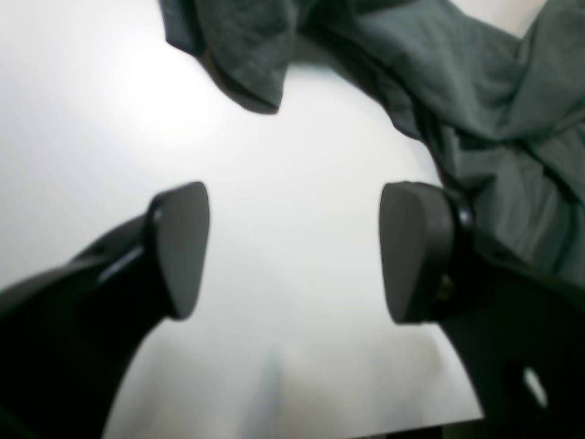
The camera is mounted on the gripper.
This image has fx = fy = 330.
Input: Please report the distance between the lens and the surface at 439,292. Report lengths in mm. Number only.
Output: 81
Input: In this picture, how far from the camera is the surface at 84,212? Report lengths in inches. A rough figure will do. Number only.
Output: 7
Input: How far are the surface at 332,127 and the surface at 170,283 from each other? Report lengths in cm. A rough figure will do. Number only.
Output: 20
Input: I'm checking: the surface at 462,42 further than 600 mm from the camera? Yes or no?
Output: no
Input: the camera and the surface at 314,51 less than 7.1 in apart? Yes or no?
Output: no
